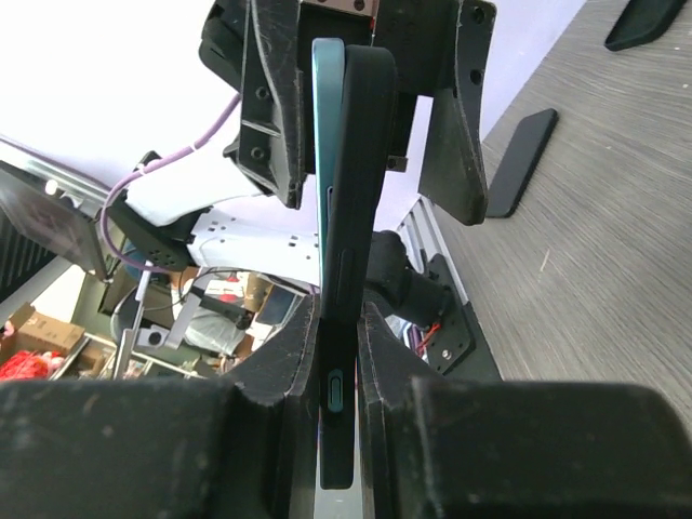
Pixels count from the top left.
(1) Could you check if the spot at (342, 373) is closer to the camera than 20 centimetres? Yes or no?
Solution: Yes
